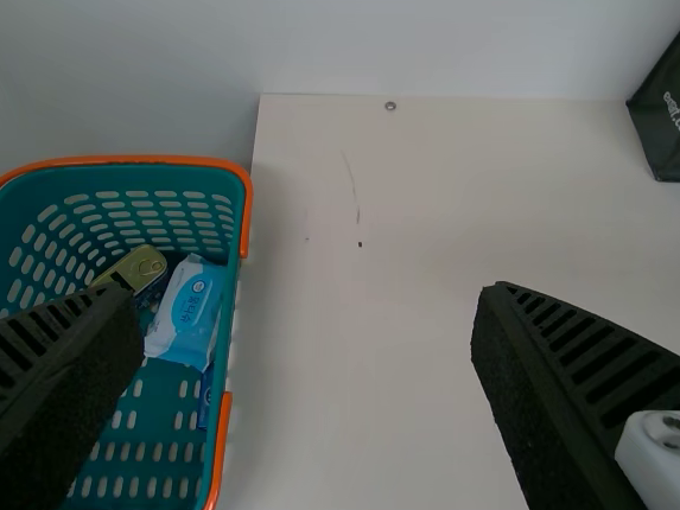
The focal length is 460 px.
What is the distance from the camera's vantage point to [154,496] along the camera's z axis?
0.51m

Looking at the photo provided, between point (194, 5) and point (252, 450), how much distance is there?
1.508 ft

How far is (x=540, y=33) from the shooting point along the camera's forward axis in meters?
0.53

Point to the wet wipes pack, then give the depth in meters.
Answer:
[184,314], 0.561 meters

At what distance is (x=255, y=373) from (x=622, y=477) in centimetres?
40.6

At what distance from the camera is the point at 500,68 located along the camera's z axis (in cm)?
57.1

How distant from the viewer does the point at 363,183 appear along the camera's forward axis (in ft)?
1.79

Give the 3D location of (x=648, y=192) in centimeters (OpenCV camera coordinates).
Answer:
(36.7, -7.4, 54.5)

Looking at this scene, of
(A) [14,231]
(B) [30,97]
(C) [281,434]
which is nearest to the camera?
(C) [281,434]

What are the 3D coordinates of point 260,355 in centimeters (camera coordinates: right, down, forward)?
(-7.7, 9.8, 45.1)

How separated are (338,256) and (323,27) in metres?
0.26

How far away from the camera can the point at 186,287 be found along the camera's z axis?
0.58 m

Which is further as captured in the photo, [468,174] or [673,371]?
[468,174]

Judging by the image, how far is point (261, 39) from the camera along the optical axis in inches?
21.04

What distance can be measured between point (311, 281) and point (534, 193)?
0.28 metres

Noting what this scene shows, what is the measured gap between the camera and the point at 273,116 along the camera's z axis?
0.59 meters

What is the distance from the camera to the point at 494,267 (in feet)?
1.63

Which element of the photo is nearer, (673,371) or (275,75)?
(673,371)
